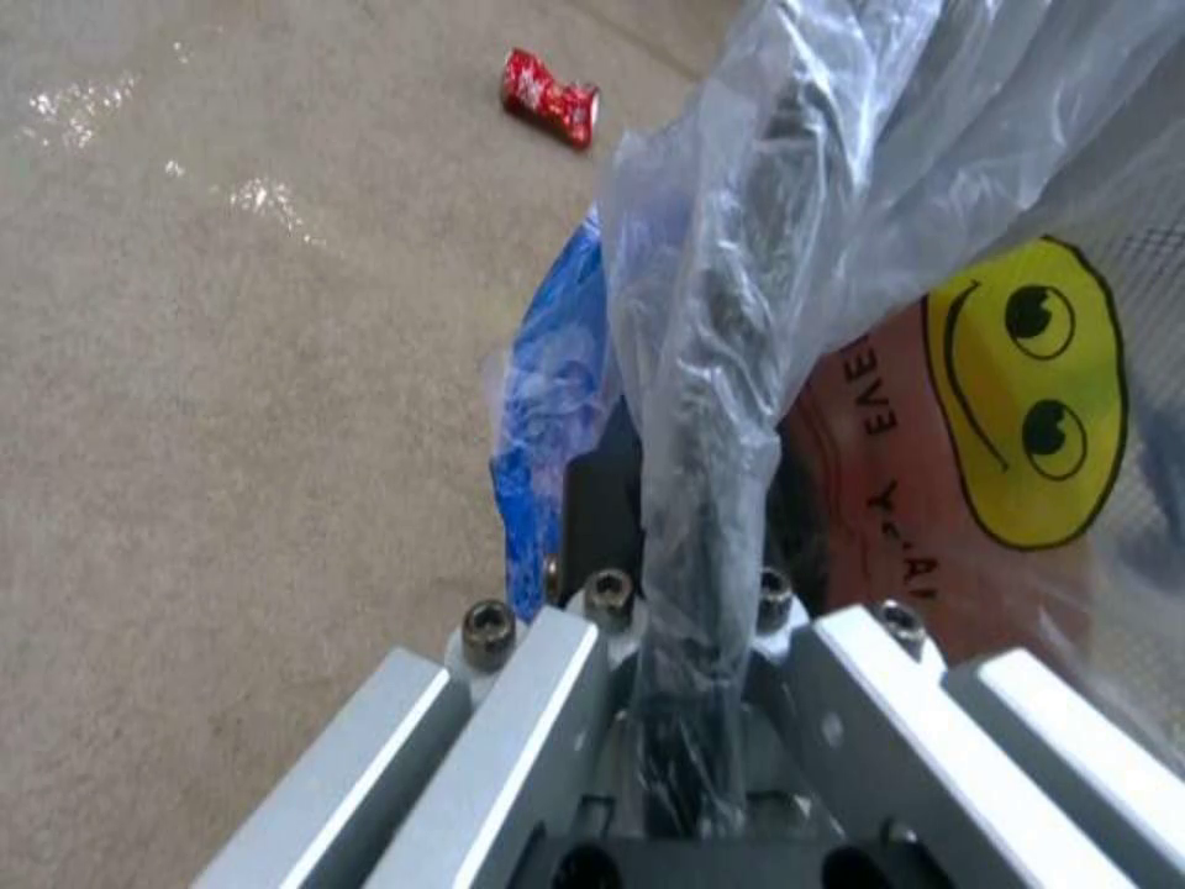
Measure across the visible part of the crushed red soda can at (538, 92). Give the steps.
Real size ≈ 12.0 cm
Edges: (503, 75), (596, 121)
Size in pixels = √((596 - 503)² + (121 - 75)²) = 104 px
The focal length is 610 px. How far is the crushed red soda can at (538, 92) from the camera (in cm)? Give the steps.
Distance from the camera = focal length × real size / size in pixels = 610 × 12.0 / 104 = 70.4 cm
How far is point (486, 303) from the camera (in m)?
0.59
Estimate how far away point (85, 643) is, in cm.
33.7
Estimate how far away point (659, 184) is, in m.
0.12
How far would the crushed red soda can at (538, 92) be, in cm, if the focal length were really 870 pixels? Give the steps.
Distance from the camera = focal length × real size / size in pixels = 870 × 12.0 / 104 = 100.4 cm
